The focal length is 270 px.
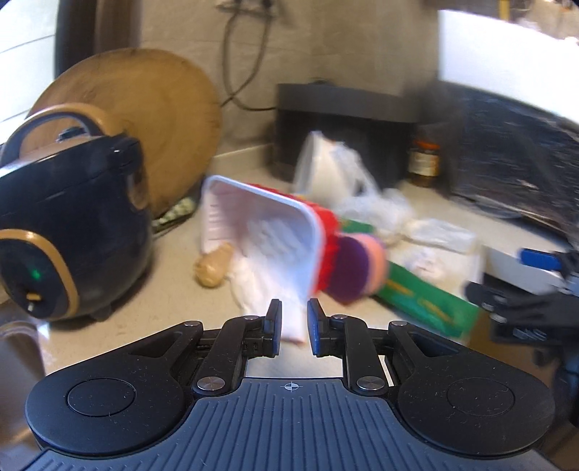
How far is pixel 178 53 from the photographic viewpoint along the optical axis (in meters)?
0.433

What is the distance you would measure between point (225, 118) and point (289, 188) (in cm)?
24.3

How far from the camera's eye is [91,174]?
0.179 meters

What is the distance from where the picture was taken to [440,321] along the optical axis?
0.224 meters

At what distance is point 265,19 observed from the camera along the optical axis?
54.2 cm

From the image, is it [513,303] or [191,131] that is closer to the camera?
[513,303]

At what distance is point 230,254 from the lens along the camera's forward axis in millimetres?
320

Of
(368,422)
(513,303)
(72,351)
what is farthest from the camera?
(72,351)

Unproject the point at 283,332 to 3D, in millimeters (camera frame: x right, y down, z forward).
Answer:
(-6, 82, 233)

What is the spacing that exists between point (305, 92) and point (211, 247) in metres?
0.360

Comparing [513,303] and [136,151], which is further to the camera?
[136,151]

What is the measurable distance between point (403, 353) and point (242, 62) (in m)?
0.701

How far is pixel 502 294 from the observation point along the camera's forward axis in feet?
0.521

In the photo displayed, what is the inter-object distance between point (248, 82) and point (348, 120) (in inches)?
12.46

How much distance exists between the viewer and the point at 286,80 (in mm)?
697

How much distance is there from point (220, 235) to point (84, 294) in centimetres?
18.7

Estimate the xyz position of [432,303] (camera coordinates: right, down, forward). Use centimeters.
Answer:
(14.3, 6.3, 24.0)

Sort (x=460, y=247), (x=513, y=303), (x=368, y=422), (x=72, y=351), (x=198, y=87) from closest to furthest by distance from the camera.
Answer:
(x=368, y=422), (x=513, y=303), (x=72, y=351), (x=460, y=247), (x=198, y=87)

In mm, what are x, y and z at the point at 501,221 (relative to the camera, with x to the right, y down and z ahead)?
(470, -43, 467)

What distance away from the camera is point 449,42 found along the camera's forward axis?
14.11 inches

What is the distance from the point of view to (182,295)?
28.6cm

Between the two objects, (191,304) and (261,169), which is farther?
(261,169)

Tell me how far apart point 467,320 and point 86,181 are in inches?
14.70
